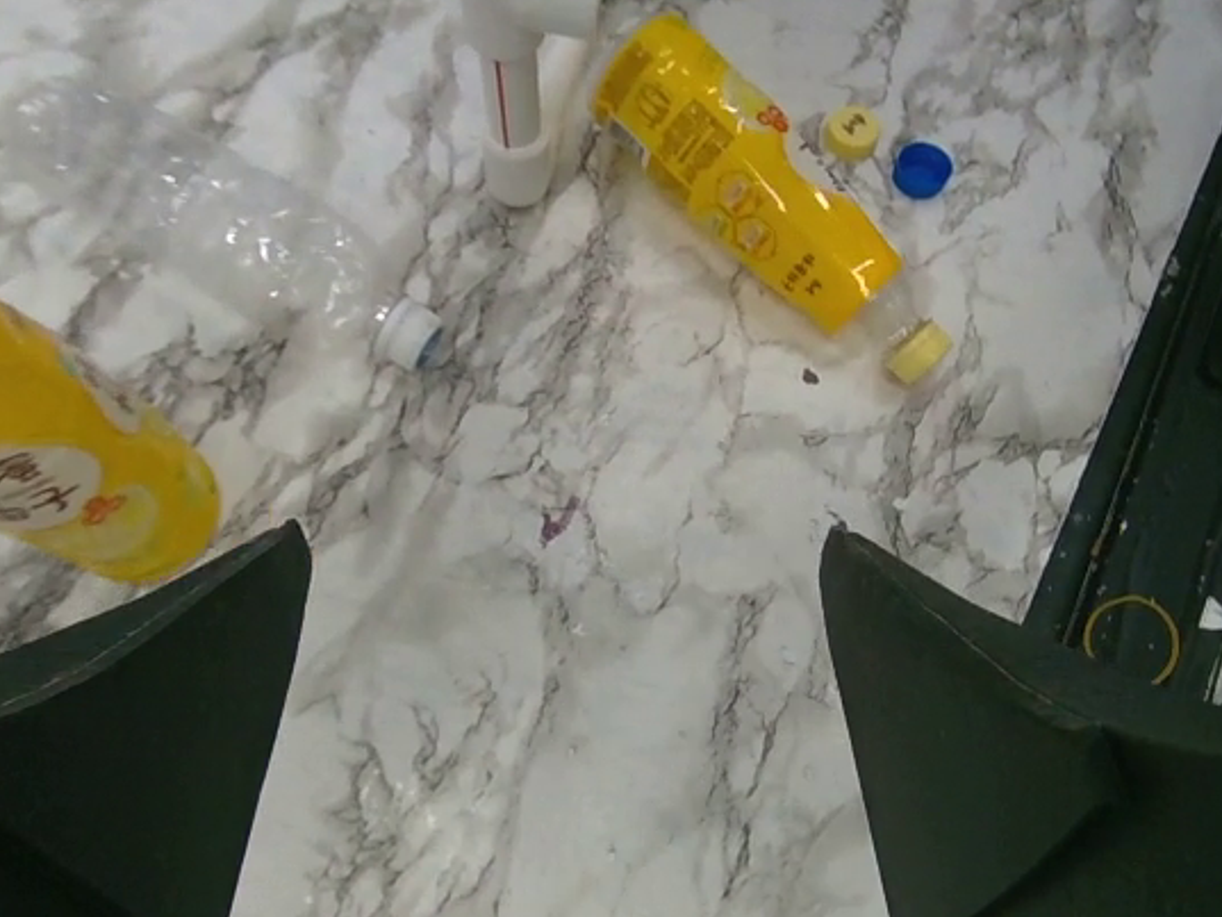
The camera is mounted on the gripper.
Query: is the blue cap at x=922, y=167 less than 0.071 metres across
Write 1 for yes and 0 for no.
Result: 1
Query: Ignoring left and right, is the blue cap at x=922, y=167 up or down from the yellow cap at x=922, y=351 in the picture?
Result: up
